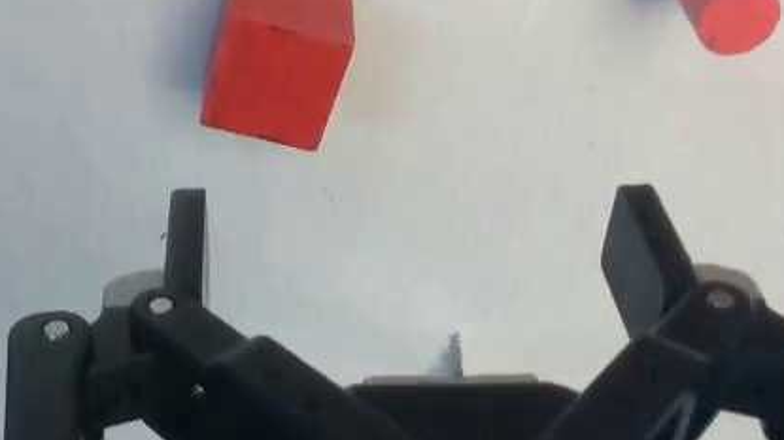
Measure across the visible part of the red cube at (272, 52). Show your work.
True size ≈ 5.0 cm
Opposite edges: (217, 39), (345, 70)
Size in the image = √((345 - 217)² + (70 - 39)²) = 132 px
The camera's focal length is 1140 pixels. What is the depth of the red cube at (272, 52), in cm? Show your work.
Distance from the camera = focal length × true size / size in the image = 1140 × 5.0 / 132 = 43.2 cm
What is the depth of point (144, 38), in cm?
48.4
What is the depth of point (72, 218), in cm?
54.8
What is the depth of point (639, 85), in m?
0.494
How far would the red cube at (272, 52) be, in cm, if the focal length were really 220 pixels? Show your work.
Distance from the camera = focal length × true size / size in the image = 220 × 5.0 / 132 = 8.3 cm
